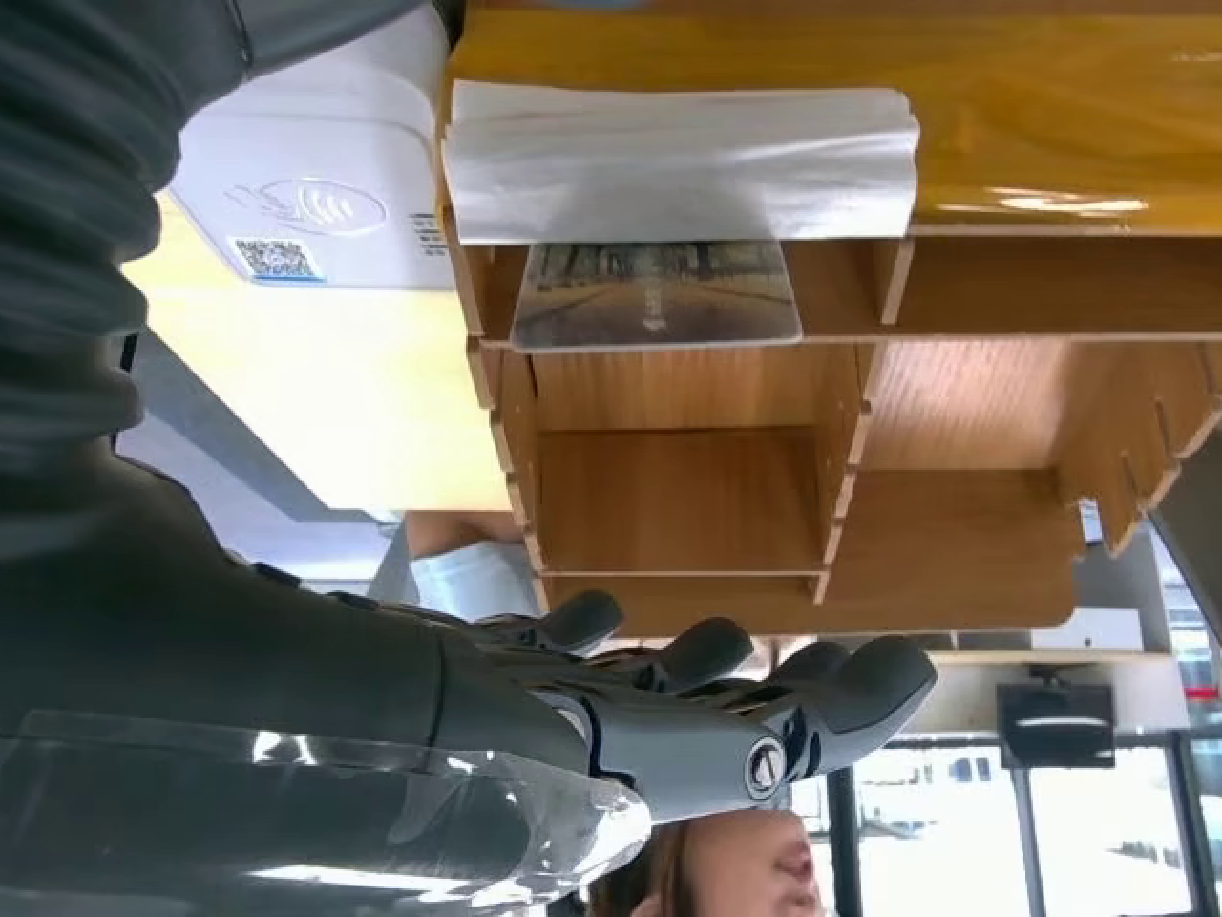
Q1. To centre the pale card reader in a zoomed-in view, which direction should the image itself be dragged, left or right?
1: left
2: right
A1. 2

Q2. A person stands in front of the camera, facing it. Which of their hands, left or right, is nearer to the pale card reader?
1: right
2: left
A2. 1

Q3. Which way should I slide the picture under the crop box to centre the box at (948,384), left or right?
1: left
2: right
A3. 1

